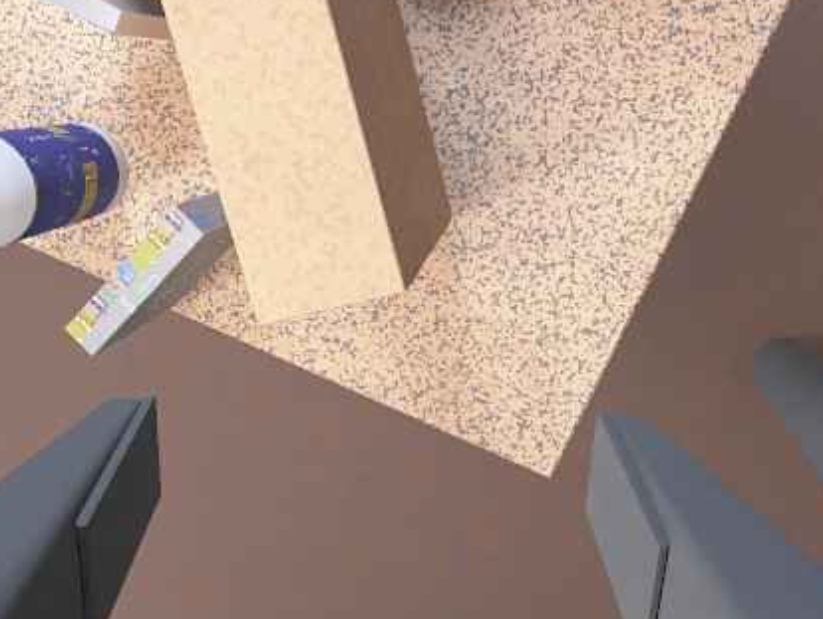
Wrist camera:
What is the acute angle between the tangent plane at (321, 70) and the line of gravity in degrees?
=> 90°.
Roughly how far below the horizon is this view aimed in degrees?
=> 74°.
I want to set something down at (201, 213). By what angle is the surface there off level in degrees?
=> 90°.
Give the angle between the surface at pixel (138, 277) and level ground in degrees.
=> 0°.
